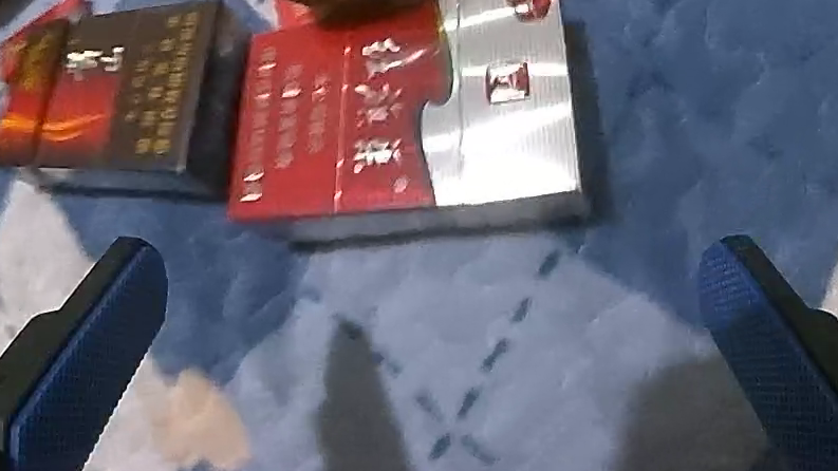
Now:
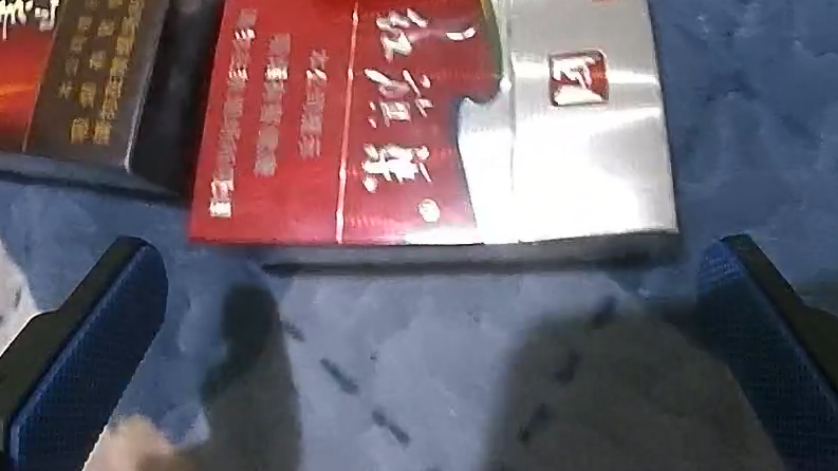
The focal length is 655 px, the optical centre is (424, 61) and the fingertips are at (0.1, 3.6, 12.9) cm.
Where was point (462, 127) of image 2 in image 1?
[424, 123]
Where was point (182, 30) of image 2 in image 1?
[219, 65]
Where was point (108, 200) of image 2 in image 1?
[165, 202]
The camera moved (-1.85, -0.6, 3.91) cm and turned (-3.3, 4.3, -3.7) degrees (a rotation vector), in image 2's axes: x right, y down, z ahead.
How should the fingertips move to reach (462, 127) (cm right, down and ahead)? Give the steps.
Same point in image 1: (424, 123)
Lens distortion: small
Without the rotation = (424, 123) rotated by (3.3, -4.3, 3.7) degrees = (372, 84)
Disparity in x = 372 − 462 = -90 px
Pixels from centre = 372 − 424 = -52 px
Depth = (focal length × move right − pixels from centre × move ahead) / disparity = (655 × (-1.85) − (-52) × 3.91) / (-90) = (-1211.75 − (-203.32)) / (-90) = -1008.43 / (-90) = 11.2 cm
Right of the camera = (x − centre x) × depth / focal length = (462 − 424) × 11.2 / 655 = 0.6 cm
Down from the camera = (y − centre y) × depth / focal length = (127 − 61) × 11.2 / 655 = 1.1 cm
Offset = (right, down, depth) − fingertips = (0.6, 1.1, 11.2) − (0.1, 3.6, 12.9) = (0.5, -2.5, -1.7) cm
Between the fingers? no
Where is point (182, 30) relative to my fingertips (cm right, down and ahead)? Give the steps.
Same point in image 1: (219, 65)
Lens distortion: too large to triangulate
Depth ≈ 14.2 cm
Right of the camera ≈ -5.5 cm
Down from the camera ≈ -0.7 cm
Offset = (right, down, depth) − fingertips = (-5.5, -0.7, 14.2) − (0.1, 3.6, 12.9) = (-5.6, -4.3, 1.3) cm
Between the fingers? no
